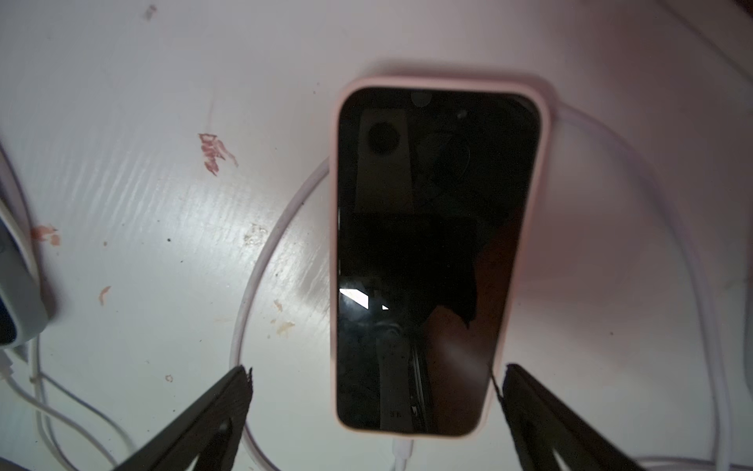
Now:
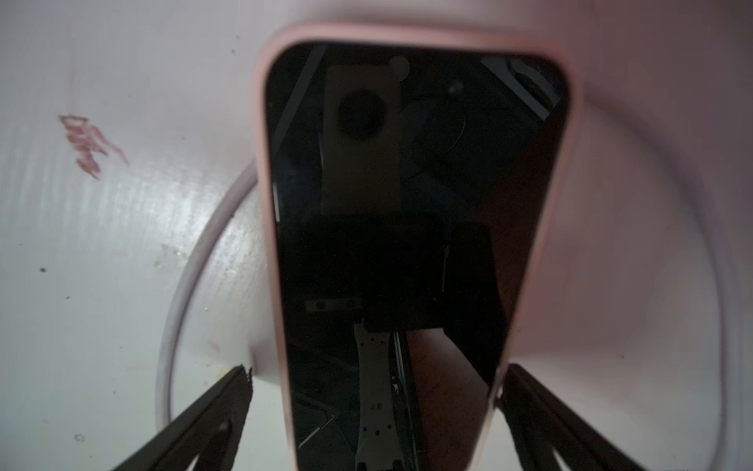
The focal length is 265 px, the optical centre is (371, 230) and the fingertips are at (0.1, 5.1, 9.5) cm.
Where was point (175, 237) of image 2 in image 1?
[262, 218]
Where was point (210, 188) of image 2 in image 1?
[289, 183]
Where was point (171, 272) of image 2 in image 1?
[256, 244]
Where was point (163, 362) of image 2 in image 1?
[241, 314]
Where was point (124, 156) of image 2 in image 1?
[235, 160]
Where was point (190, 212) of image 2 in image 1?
[274, 200]
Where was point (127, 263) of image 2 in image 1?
[226, 236]
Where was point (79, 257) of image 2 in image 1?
[195, 231]
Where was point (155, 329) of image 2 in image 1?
[238, 288]
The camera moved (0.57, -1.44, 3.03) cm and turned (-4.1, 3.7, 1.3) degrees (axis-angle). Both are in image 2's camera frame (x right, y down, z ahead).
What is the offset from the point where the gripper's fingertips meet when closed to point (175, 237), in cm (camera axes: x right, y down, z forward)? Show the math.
In image 1: (262, 218)
Lens distortion: small
Corrected for the turn = (262, 218) rotated by (4.1, -3.7, -1.3) degrees = (240, 201)
Disparity in x = 240 - 175 = 65 px
Pixels from centre = 240 - 371 = -131 px
Depth = (focal length · move right - pixels from centre · move ahead) / disparity = (265 · 0.57 - (-131) · 3.03) / 65 = (151.05 - (-396.93)) / 65 = 547.98 / 65 = 8.4 cm
Right of the camera = (x - centre x) · depth / focal length = (175 - 371) · 8.4 / 265 = -6.2 cm
Down from the camera = (y - centre y) · depth / focal length = (237 - 230) · 8.4 / 265 = 0.2 cm
From the fingertips = (right, down, depth) - fingertips = (-6.2, 0.2, 8.4) - (0.1, 5.1, 9.5) = (-6.3, -4.9, -1.1) cm
Between the fingers? no
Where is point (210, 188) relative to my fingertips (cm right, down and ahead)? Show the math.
In image 1: (289, 183)
Lens distortion: small
Corrected for the turn = (289, 183) rotated by (4.1, -3.7, -1.3) degrees = (267, 164)
Disparity in x = 267 - 210 = 57 px
Pixels from centre = 267 - 371 = -104 px
Depth = (focal length · move right - pixels from centre · move ahead) / disparity = (265 · 0.57 - (-104) · 3.03) / 57 = (151.05 - (-315.12)) / 57 = 466.17 / 57 = 8.2 cm
Right of the camera = (x - centre x) · depth / focal length = (210 - 371) · 8.2 / 265 = -5.0 cm
Down from the camera = (y - centre y) · depth / focal length = (188 - 230) · 8.2 / 265 = -1.3 cm
From the fingertips = (right, down, depth) - fingertips = (-5.0, -1.3, 8.2) - (0.1, 5.1, 9.5) = (-5.1, -6.4, -1.3) cm
Between the fingers? no
